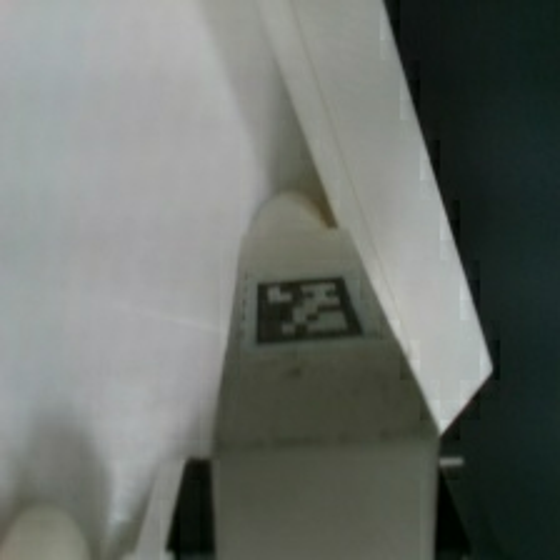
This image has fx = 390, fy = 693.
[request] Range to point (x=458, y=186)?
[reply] Around 144 mm
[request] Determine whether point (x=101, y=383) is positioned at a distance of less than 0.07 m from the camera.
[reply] No
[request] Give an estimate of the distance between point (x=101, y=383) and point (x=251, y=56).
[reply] Around 84 mm
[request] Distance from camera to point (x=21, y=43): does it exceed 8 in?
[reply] No
